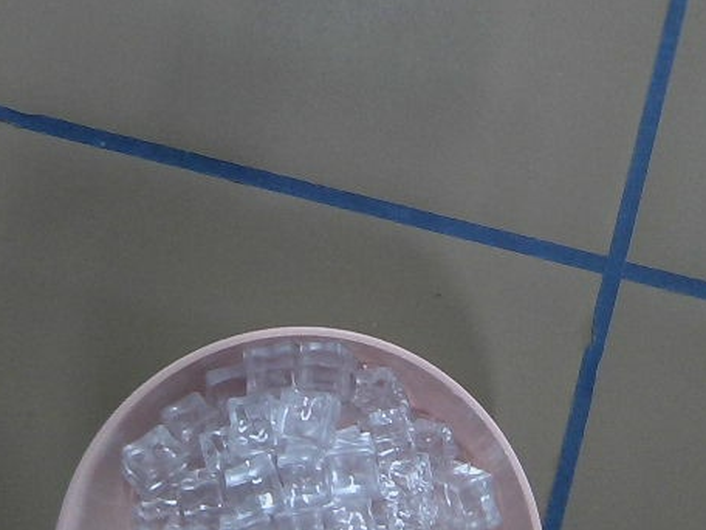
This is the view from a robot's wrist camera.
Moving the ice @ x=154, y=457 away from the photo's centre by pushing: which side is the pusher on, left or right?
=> right
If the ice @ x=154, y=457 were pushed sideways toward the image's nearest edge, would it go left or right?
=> left
